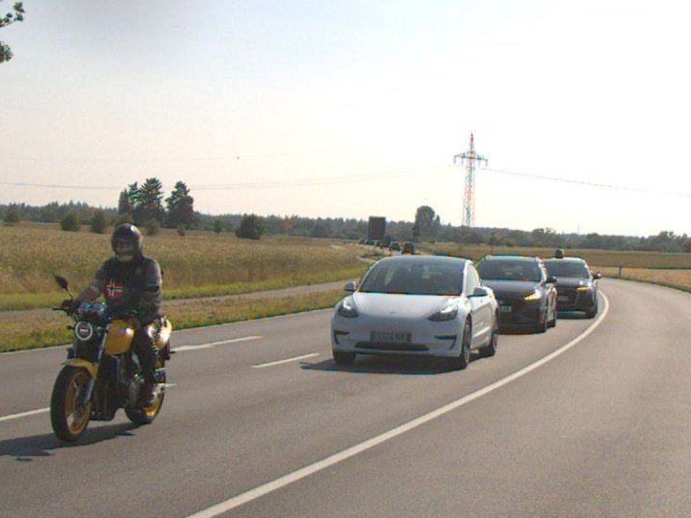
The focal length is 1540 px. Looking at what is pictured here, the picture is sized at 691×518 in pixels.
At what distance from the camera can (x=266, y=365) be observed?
2009 centimetres

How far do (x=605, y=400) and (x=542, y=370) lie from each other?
3.99 metres

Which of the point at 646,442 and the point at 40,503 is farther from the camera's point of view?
the point at 646,442

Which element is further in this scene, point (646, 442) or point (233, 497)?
point (646, 442)

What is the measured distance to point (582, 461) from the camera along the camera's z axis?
11.6 metres

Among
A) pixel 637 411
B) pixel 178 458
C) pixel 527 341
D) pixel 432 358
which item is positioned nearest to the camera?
pixel 178 458

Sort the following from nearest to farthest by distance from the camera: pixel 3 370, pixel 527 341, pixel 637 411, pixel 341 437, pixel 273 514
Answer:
pixel 273 514
pixel 341 437
pixel 637 411
pixel 3 370
pixel 527 341

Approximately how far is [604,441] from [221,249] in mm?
51355

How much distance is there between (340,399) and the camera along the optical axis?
15.9m

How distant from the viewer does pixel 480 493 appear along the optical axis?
987 cm

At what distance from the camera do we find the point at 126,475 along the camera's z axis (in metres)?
10.2

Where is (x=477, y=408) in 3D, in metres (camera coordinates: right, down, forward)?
(1.30, 1.41, 15.16)

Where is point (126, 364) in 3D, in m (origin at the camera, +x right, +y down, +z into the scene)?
(-1.77, 0.82, 12.49)

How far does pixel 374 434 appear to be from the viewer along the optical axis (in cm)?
1278

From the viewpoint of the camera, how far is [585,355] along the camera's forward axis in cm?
2362

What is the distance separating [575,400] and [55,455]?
761 centimetres

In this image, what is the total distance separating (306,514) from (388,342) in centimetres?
1172

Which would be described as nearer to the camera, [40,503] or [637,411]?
[40,503]

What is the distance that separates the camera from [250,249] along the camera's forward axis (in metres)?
66.7

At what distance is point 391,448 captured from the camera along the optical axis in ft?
39.3

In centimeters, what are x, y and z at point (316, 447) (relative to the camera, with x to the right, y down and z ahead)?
(-22, 137, 1174)

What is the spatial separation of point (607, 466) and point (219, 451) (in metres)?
2.86

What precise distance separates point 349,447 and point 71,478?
2657mm
